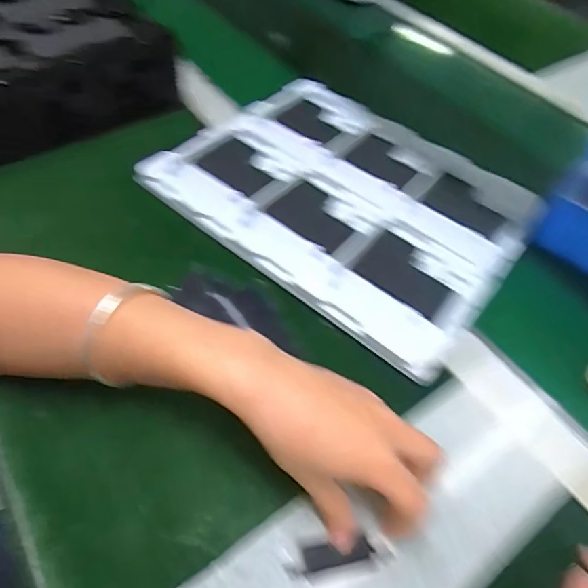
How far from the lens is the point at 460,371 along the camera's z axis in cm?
36.3

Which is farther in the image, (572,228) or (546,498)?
(572,228)

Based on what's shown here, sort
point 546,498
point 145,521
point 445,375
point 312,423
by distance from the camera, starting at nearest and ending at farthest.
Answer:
point 312,423, point 145,521, point 546,498, point 445,375

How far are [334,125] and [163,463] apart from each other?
43.3 centimetres

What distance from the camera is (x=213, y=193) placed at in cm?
43.4

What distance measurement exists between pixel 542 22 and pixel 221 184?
948mm

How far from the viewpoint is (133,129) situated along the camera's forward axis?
48.5 cm

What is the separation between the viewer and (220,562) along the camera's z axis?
267 millimetres

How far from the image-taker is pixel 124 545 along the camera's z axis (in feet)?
0.869

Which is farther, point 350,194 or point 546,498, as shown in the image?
point 350,194

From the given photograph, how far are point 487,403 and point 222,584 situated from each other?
22.1 centimetres

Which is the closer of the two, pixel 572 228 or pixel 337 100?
pixel 572 228

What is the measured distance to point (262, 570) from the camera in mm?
268

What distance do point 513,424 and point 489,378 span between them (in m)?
0.035

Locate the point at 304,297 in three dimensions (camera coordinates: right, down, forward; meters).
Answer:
(0.008, 0.002, 0.379)

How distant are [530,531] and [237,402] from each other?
0.207 meters

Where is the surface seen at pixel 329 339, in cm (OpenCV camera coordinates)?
(2.9, 3.7, 38.0)

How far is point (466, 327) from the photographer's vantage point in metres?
0.380

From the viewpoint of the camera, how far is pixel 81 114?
1.444ft

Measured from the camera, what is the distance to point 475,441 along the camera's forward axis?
33.7cm

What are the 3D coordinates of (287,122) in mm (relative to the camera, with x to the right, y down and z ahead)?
(-7, -205, 530)

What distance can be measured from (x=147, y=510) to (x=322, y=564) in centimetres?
10.8

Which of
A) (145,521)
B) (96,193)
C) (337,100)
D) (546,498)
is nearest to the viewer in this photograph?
(145,521)
